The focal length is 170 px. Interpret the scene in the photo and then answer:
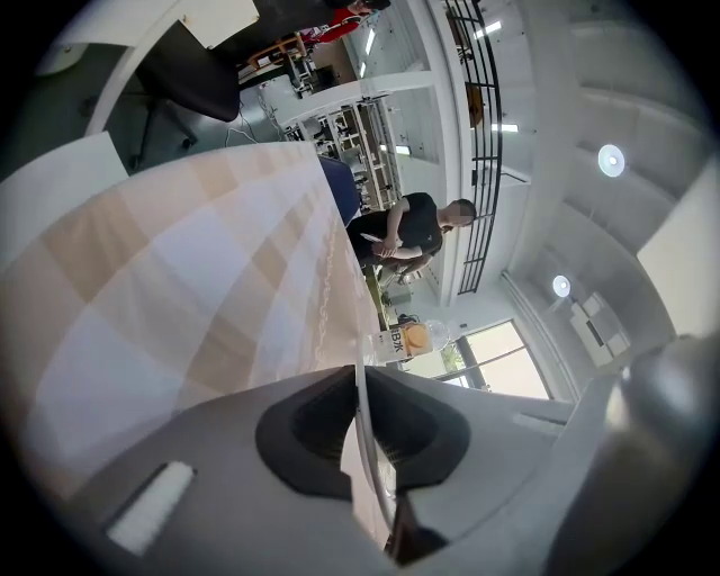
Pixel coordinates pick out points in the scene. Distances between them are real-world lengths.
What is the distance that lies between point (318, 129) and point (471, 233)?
143.77 inches

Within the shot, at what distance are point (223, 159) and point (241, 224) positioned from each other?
4.6cm

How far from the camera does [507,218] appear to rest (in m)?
3.09

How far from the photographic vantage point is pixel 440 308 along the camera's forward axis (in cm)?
461.5

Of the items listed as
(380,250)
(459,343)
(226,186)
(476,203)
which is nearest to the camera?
(226,186)

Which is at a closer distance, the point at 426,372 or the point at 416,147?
the point at 416,147

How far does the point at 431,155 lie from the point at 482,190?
4.062 ft

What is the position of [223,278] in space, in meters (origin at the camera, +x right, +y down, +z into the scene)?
(-0.066, -0.003, 0.070)

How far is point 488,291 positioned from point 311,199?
228.20 inches

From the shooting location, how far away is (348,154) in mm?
2146

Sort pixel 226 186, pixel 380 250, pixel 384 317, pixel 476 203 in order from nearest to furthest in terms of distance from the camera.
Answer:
pixel 226 186
pixel 380 250
pixel 384 317
pixel 476 203

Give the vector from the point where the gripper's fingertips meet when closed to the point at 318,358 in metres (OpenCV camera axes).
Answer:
(-0.045, 0.012, 0.035)

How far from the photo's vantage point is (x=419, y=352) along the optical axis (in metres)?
0.30

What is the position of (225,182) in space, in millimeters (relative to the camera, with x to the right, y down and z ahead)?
(-79, -61, 77)

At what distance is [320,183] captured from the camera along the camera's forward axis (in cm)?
30.6

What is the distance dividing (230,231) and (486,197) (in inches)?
167.33

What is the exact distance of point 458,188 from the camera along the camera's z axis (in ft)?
8.24

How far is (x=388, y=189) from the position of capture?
2820mm

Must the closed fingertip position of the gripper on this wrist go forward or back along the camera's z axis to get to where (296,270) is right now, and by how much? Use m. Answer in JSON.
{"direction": "forward", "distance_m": 0.037}

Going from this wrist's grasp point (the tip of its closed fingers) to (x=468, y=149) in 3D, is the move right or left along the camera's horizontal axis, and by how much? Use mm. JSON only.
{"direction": "right", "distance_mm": 1716}

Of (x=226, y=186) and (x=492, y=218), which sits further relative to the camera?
(x=492, y=218)

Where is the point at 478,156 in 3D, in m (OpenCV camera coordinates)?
(2.166, -2.347, 2.283)

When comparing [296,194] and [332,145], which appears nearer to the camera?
[296,194]

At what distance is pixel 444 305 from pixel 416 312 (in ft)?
2.83

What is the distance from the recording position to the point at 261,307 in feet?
0.30

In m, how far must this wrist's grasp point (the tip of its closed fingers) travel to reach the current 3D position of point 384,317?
1.70

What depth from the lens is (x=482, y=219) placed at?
3.14 m
